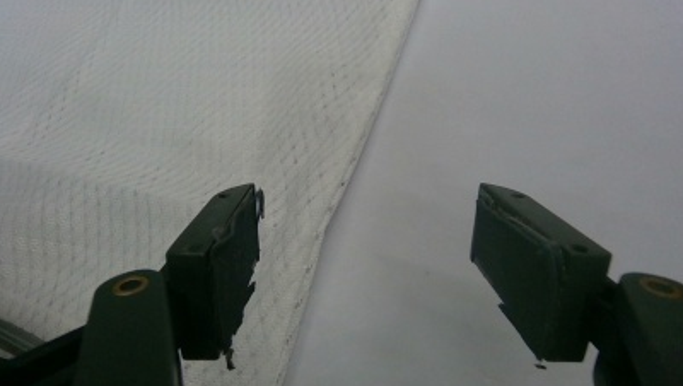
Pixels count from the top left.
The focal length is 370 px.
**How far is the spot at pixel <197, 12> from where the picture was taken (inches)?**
9.2

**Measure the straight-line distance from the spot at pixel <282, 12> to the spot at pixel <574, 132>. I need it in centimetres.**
17.4

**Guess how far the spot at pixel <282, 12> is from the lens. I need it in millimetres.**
225

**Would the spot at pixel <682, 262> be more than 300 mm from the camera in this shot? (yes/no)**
no

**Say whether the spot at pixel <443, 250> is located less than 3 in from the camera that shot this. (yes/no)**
no

